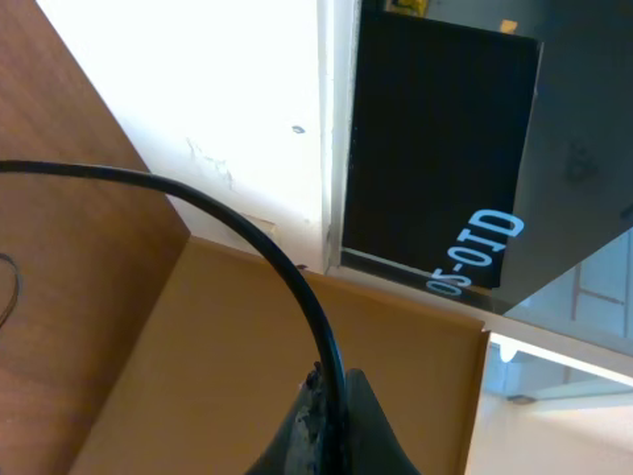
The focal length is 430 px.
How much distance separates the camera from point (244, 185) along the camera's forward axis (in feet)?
2.576

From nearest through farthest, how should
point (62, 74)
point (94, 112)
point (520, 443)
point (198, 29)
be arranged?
1. point (198, 29)
2. point (62, 74)
3. point (94, 112)
4. point (520, 443)

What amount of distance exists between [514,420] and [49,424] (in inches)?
69.20

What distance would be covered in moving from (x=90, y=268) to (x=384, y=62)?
0.619 m

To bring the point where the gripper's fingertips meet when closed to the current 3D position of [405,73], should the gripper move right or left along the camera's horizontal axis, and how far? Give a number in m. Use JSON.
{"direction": "right", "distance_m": 0.101}

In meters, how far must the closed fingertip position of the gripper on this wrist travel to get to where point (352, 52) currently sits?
0.464

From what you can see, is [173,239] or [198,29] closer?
[198,29]

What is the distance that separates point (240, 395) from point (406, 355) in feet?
1.266

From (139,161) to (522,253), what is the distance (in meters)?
0.738

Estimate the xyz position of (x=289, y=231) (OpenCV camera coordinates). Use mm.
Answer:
(-55, -12, 904)

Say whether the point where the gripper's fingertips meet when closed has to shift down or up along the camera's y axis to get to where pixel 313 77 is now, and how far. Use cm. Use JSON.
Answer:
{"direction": "up", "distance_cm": 21.6}

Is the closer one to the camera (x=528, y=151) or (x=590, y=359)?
(x=528, y=151)

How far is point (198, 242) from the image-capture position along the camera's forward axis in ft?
3.723

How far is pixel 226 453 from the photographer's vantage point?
2.996 ft

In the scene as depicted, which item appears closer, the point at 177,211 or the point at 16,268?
the point at 16,268

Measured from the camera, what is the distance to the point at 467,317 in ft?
3.341

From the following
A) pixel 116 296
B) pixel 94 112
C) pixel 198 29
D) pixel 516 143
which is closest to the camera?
pixel 198 29

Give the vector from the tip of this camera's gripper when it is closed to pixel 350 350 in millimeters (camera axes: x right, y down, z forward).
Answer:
(74, 228, 898)

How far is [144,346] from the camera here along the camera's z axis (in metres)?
1.024

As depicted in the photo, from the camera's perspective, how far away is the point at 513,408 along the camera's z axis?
72.39 inches

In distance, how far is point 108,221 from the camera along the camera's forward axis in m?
0.795

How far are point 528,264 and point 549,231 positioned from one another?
0.133m

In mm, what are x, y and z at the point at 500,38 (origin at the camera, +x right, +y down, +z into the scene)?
(192, -206, 431)

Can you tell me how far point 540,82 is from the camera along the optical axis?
45.7 cm

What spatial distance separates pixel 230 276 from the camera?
109.1 centimetres

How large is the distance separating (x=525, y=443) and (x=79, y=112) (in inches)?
78.61

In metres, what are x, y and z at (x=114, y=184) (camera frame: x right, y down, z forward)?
(-0.355, -0.094, 0.778)
